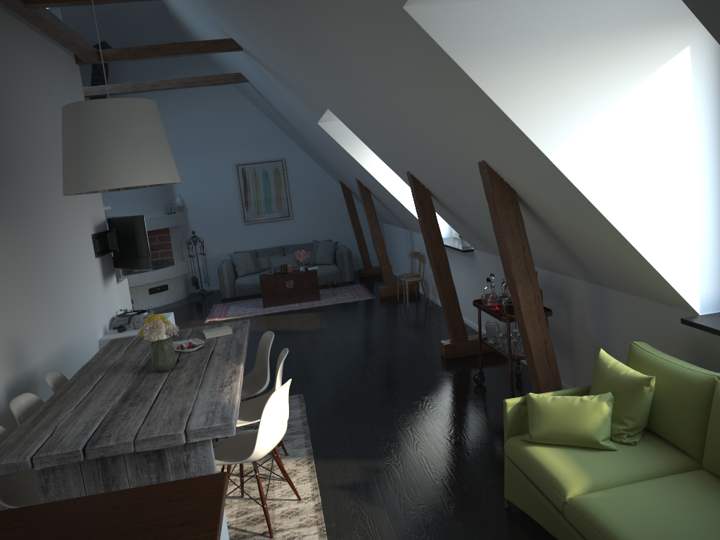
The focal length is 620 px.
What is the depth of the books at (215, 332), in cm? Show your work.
Edge pixels: (203, 334), (231, 329)
True span ≈ 22.6 cm
Span in pixels = √((231 − 203)² + (334 − 329)²) = 28 px
Distance = focal length × true span ÷ span in pixels = 620 × 22.6 ÷ 28 = 500.4 cm
